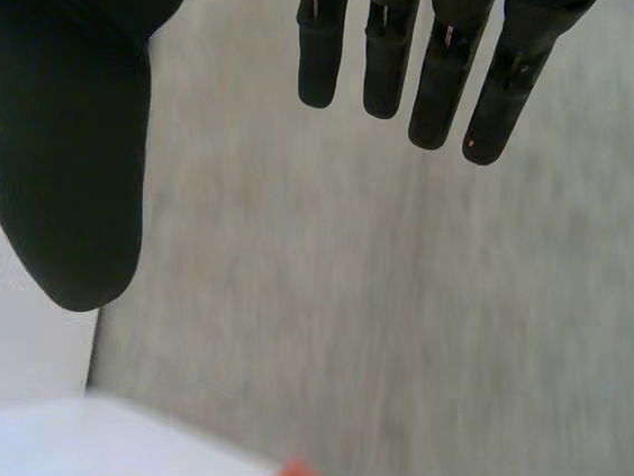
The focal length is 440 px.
Say which is more distant from the camera: the point at 159,304 or the point at 506,352.
Answer:
The point at 159,304
How far does the point at 577,404 lie from the point of view of this shot?
Answer:
Approximately 48.8 cm
The point at 377,415 or the point at 233,422, farther from camera?
Answer:
The point at 233,422
How far away does the point at 454,473 sit from the point where this was shot?
Answer:
Approximately 53.9 cm
Is the point at 618,281 less than 90 cm out from the lens? True or false?
Answer:
True
